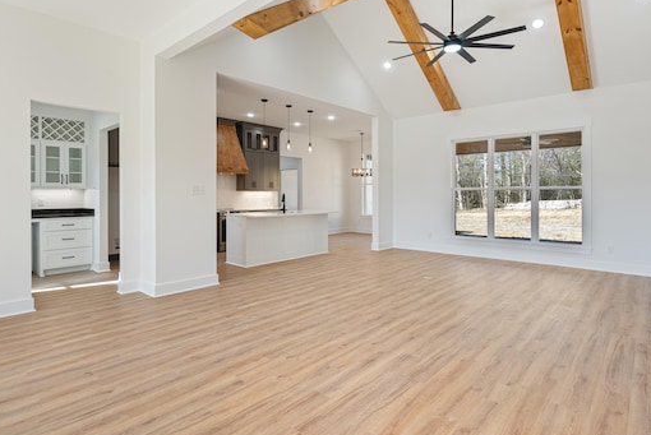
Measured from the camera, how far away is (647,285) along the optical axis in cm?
495

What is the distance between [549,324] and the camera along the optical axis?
11.5ft

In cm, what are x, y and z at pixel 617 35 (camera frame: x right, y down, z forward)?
(408, -256, 493)

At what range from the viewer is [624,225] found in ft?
18.6

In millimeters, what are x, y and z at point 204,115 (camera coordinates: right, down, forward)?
(-1586, -1355, 4898)

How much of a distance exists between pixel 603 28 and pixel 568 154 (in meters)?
2.03

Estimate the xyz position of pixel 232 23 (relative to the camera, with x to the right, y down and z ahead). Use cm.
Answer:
(-92, -193, 362)

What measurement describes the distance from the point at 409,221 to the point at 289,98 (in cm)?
379

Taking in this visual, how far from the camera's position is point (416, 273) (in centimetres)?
572

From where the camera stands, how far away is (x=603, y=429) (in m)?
1.96

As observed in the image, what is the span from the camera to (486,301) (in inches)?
168

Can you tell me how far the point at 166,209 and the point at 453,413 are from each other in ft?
12.6

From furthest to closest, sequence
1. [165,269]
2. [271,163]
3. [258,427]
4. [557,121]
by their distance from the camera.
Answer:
[271,163] > [557,121] > [165,269] > [258,427]

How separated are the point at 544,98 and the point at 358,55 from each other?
345 cm

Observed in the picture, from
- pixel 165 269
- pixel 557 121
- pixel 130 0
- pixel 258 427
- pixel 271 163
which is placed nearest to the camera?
pixel 258 427

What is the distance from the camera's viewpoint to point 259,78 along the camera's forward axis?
5.43 m

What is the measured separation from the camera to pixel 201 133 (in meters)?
4.89

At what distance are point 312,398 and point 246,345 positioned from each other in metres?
0.98

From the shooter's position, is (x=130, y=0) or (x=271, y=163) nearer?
(x=130, y=0)

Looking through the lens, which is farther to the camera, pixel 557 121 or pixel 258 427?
pixel 557 121

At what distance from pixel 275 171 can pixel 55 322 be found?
20.5ft

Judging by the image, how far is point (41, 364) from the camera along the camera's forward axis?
2822mm

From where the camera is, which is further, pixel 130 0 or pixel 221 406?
pixel 130 0
